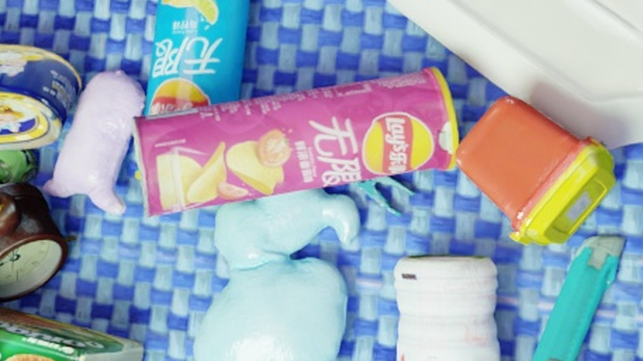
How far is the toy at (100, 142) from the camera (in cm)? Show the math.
Edge pixels: (123, 72), (85, 195)
True size parallel to the image plane ≈ 9.8 cm
Size in the image = √((123 - 85)² + (195 - 72)²) = 129 px
Focal length ≈ 1290 px
Depth = focal length · true size / size in the image = 1290 · 9.8 / 129 = 98.0 cm
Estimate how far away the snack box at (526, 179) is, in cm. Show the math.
Edge pixels: (474, 125), (586, 219)
True size parallel to the image plane ≈ 9.5 cm
Size in the image = √((586 - 474)² + (219 - 125)²) = 146 px
Depth = focal length · true size / size in the image = 1290 · 9.5 / 146 = 83.9 cm
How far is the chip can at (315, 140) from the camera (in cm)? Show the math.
Edge pixels: (140, 164), (456, 115)
True size parallel to the image plane ≈ 21.5 cm
Size in the image = √((456 - 140)² + (164 - 115)²) = 320 px
Depth = focal length · true size / size in the image = 1290 · 21.5 / 320 = 86.7 cm
